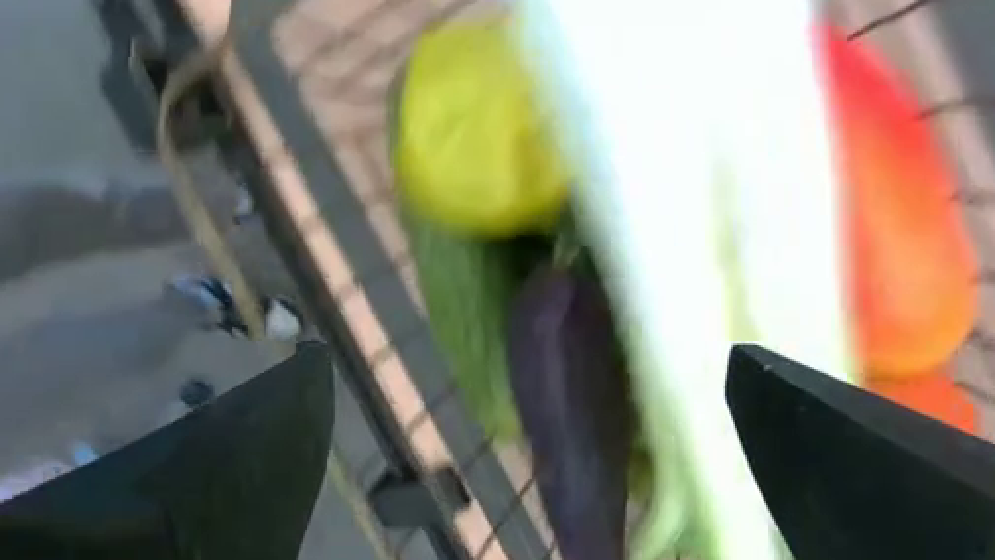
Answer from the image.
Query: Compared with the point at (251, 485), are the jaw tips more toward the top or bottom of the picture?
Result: Top.
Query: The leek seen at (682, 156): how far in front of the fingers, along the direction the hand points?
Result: 2.7 centimetres.
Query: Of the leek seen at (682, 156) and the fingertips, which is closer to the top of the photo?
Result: The leek seen at (682, 156).
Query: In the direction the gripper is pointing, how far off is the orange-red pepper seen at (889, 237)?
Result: 6.2 centimetres.
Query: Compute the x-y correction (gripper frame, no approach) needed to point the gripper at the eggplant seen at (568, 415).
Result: Right 1.5 centimetres and down 5.5 centimetres.
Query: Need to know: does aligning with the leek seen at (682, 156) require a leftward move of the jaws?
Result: No.
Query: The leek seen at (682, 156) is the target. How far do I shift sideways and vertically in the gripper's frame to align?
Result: Right 2.8 centimetres and up 3.1 centimetres.
